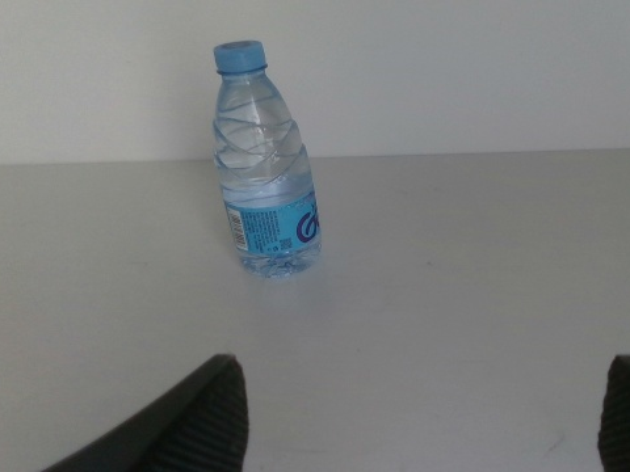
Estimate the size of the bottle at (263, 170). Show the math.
Real span ≈ 16.6 cm
Opposite edges: (233, 43), (288, 274)
Span in pixels = √((288 − 233)² + (274 − 43)²) = 237 px
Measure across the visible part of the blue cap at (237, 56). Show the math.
Real span ≈ 3.0 cm
Opposite edges: (216, 60), (264, 53)
Span in pixels = √((264 − 216)² + (60 − 53)²) = 49 px
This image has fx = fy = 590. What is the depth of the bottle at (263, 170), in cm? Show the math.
Distance from the camera = focal length × real span / span in pixels = 590 × 16.6 / 237 = 41.3 cm
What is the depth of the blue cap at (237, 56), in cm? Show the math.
Distance from the camera = focal length × real span / span in pixels = 590 × 3.0 / 49 = 36.1 cm
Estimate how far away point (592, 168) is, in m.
0.60
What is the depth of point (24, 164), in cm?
69.7
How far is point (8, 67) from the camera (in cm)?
63.0
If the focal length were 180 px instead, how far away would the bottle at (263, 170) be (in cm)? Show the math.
Distance from the camera = focal length × real span / span in pixels = 180 × 16.6 / 237 = 12.6 cm
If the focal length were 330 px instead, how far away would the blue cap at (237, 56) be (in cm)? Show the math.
Distance from the camera = focal length × real span / span in pixels = 330 × 3.0 / 49 = 20.2 cm
